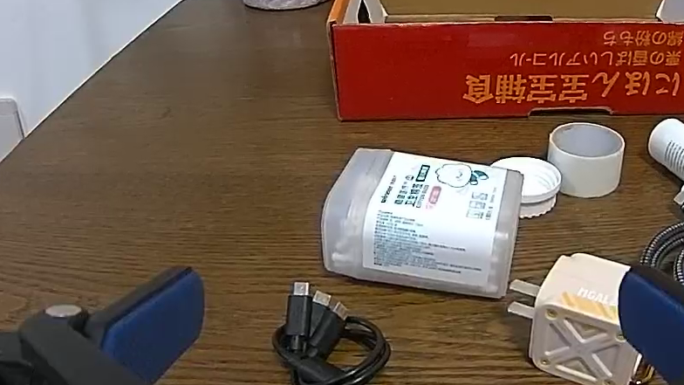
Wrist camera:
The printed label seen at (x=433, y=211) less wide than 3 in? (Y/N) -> Y
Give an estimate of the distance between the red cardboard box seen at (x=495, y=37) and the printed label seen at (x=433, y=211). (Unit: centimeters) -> about 17.8 cm
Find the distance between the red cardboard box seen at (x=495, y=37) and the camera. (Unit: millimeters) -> about 423 mm
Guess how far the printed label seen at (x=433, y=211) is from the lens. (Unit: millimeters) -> about 277 mm
